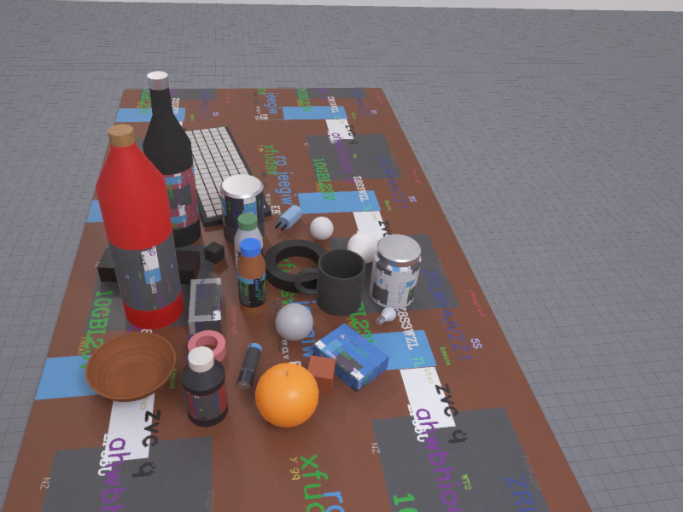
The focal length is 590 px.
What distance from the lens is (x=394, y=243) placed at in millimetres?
924

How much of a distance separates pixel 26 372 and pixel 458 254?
4.972 ft

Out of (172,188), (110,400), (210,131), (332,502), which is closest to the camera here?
(332,502)

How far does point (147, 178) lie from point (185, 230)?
0.283m

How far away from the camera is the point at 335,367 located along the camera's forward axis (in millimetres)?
837

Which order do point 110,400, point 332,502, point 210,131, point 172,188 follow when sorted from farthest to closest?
point 210,131 → point 172,188 → point 110,400 → point 332,502

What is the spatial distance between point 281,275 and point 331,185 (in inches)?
12.93

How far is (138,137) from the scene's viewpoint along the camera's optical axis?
133.8 cm

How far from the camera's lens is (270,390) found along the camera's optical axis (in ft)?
2.415

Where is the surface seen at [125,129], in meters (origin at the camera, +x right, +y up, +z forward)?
(-0.267, 0.157, 0.731)

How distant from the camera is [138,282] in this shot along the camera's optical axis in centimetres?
83.1

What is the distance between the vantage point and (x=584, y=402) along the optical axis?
1.938 m

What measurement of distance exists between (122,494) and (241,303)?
32.7 centimetres

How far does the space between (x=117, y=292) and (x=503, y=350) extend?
61.7 cm

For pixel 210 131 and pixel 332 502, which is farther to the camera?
pixel 210 131

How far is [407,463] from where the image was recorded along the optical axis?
74.6 cm

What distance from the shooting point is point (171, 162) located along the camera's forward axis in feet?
3.083

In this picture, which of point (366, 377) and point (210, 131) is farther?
point (210, 131)

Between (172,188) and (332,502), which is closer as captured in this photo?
(332,502)

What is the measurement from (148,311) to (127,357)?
0.237ft

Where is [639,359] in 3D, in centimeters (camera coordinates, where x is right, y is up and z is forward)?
(106.3, -37.0, 210.1)

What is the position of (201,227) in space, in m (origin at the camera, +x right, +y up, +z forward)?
(-0.260, 0.053, 1.096)

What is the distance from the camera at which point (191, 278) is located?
966 mm
